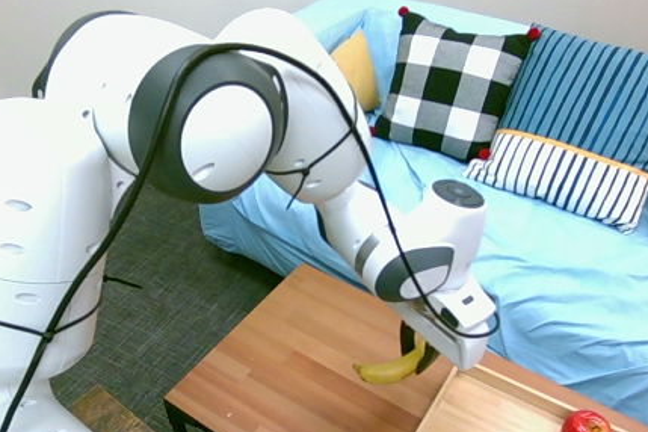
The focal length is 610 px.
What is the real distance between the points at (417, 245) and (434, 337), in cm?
21.6
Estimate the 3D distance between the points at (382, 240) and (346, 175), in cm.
21.3
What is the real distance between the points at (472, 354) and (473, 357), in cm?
1.1
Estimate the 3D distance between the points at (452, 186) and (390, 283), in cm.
15.2
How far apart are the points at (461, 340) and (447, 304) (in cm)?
5.7
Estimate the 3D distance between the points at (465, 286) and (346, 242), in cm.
19.0
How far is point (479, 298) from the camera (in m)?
0.841
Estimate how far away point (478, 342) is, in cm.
85.0
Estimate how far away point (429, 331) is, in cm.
90.8
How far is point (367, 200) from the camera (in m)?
0.794
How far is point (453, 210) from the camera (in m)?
0.739
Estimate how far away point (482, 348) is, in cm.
86.7
